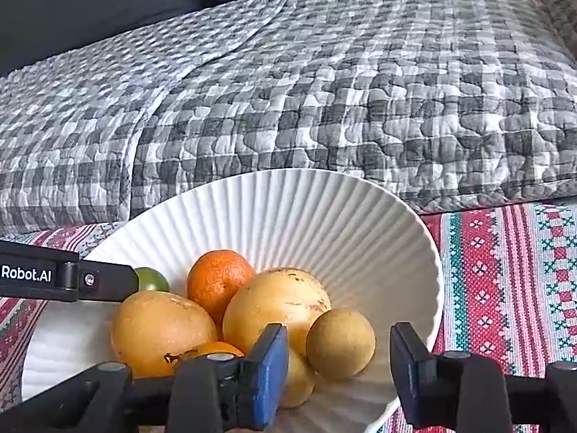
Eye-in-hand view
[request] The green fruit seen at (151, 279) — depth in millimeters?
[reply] 228
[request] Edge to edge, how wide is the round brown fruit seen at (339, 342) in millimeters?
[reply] 29
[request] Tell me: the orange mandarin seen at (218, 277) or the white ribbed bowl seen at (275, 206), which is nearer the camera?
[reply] orange mandarin
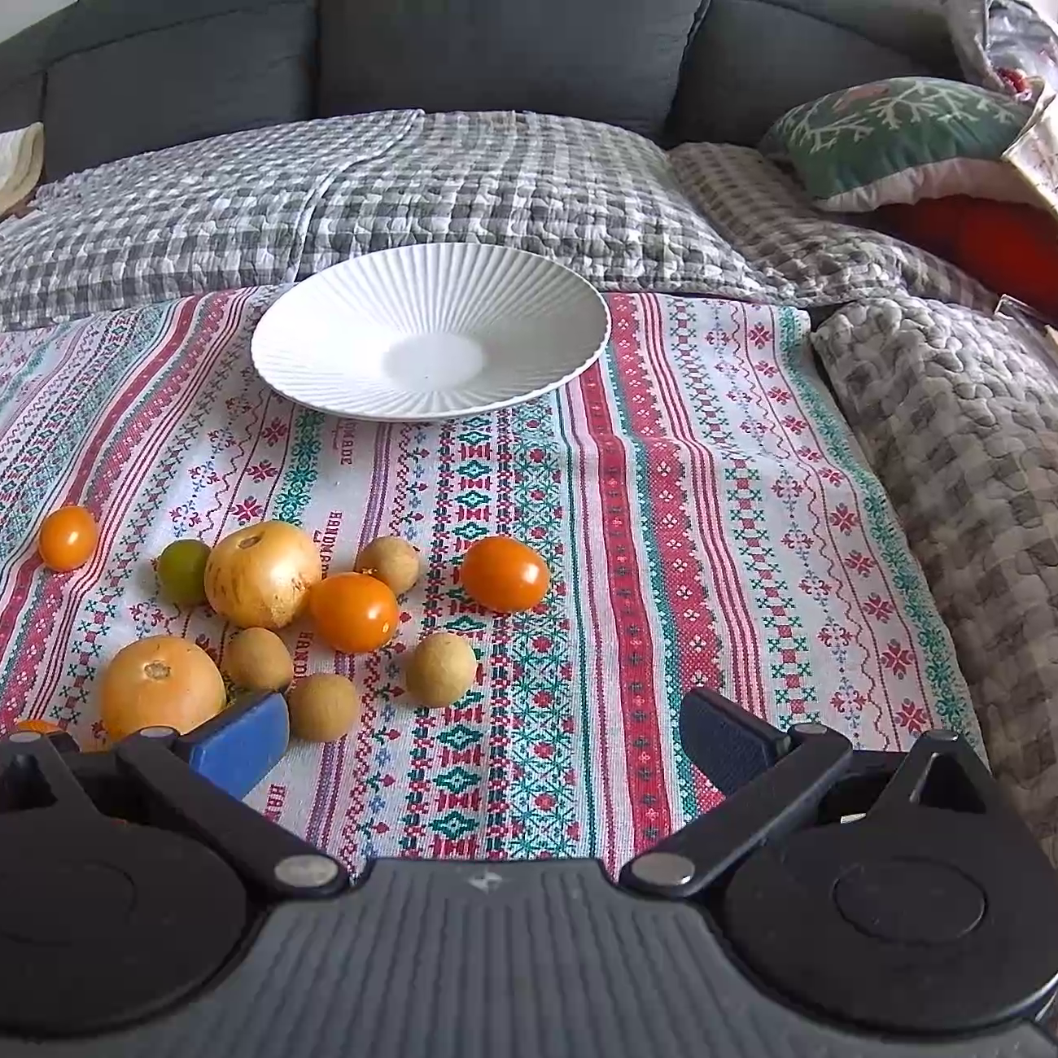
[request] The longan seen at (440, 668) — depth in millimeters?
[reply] 212
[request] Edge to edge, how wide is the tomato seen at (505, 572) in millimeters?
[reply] 36
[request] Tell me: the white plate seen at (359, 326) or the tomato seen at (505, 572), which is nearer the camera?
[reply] tomato
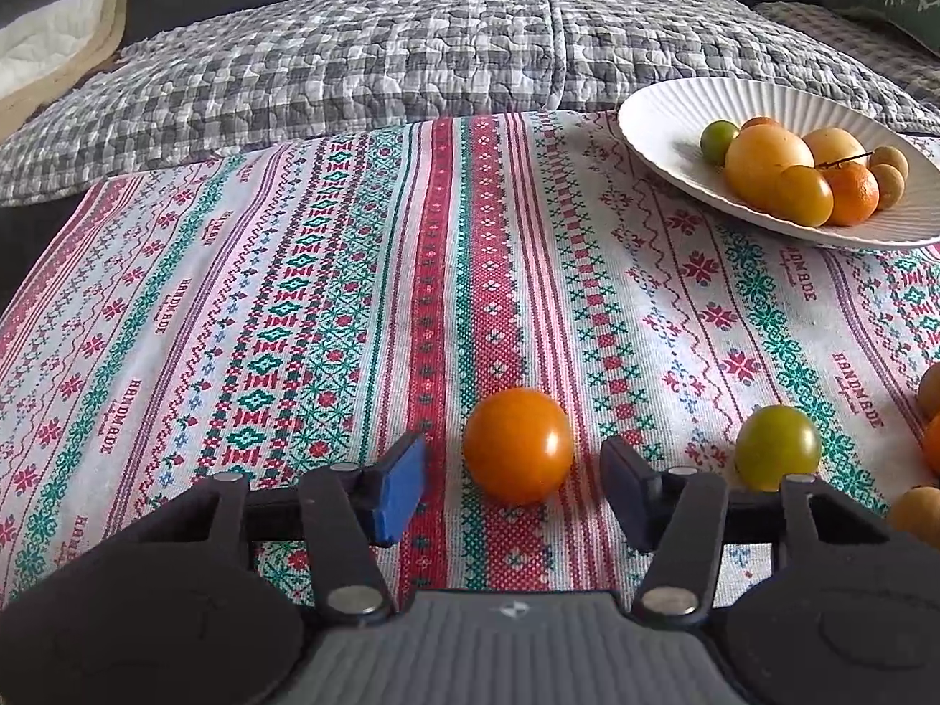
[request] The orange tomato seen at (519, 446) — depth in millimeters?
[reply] 143
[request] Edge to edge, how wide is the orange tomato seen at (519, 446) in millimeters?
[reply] 32
